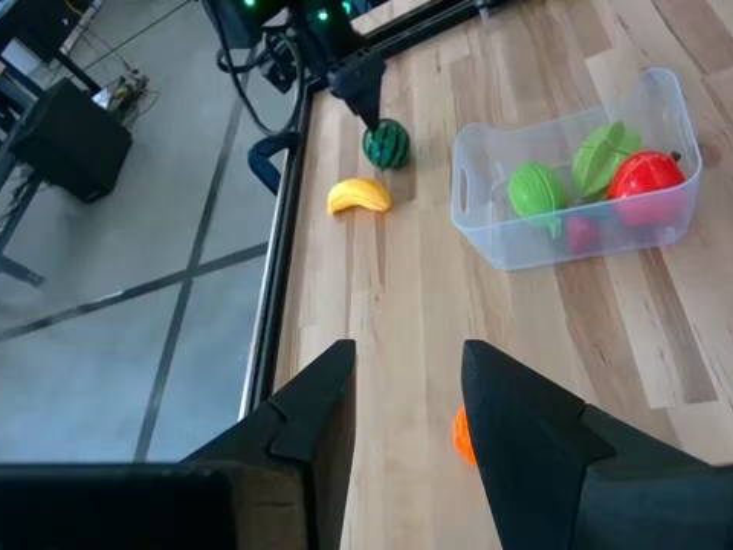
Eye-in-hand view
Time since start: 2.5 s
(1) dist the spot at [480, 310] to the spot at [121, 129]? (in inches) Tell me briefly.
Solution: I get 141.3 in.
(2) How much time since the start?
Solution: It has been 2.5 seconds since the start.
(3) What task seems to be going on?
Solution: Sorting toy produce into a bin
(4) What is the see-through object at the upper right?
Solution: It is a clear plastic bin with toy fruits and vegetables in it.
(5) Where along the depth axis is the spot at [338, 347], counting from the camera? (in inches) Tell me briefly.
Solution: 4.0 in from the camera.
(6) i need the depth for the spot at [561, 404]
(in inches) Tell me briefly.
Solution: 2.9 in or so.
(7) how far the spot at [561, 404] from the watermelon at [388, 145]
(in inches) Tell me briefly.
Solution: I get 22.3 in.
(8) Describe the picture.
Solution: A gripper's dark fingers reach over a wooden table with a toy banana, a small striped green ball like a watermelon, an orange item and a clear bin of toy produce, while another robot arm works at the far end beside a grey tiled floor.
